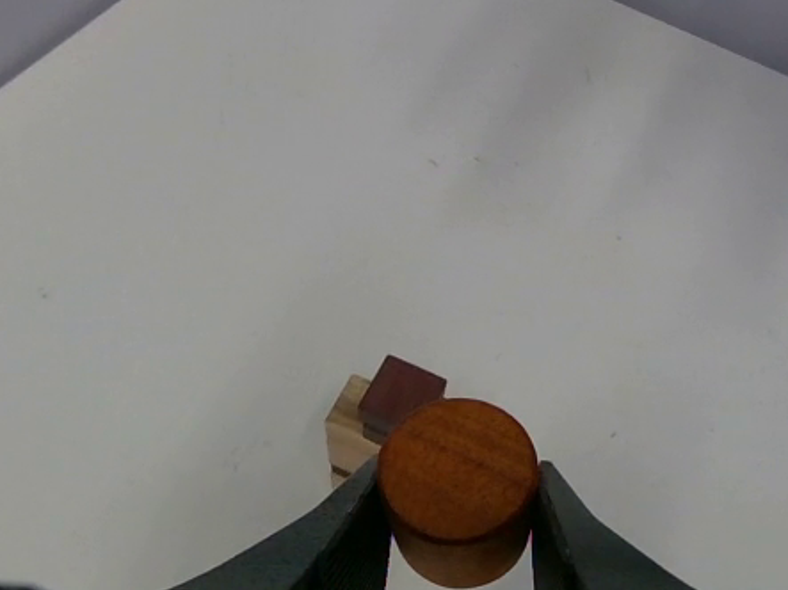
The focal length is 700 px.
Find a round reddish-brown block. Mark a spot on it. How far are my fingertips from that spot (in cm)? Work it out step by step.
Where the fingertips would meet: at (460, 474), depth ≈ 14.9 cm
Round reddish-brown block: at (458, 477), depth ≈ 12.7 cm
Ahead = object depth - fingertip depth = 12.7 - 14.9 = -2.2 cm
Right of the fingertips ≈ 0.0 cm
Down from the fingertips ≈ -0.2 cm
Total distance = sqrt(ahead^2 + right^2 + down^2) = sqrt((-2.2)^2 + 0.0^2 + (-0.2)^2) = 2.2 cm
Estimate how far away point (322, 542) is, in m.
0.097
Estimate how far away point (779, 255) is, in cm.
54.0
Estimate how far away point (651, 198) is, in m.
0.548
